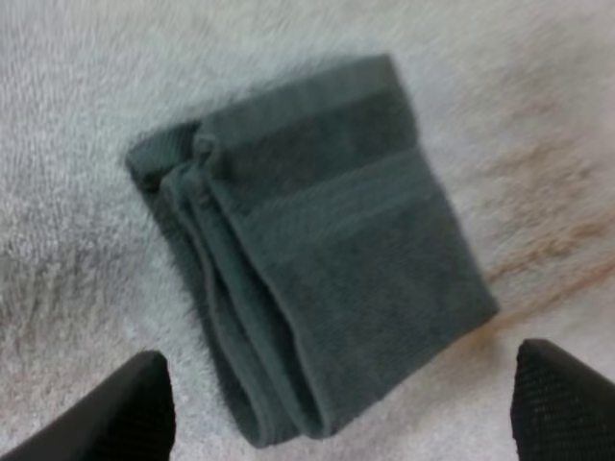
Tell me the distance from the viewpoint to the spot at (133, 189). 25.1 centimeters.
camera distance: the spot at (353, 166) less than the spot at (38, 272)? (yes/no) No.
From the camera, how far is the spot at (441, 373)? 33.2 centimeters.
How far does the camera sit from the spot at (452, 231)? 32.6 centimeters.
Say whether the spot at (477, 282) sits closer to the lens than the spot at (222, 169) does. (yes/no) No.
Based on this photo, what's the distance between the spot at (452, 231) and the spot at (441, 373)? 8.0 centimeters.
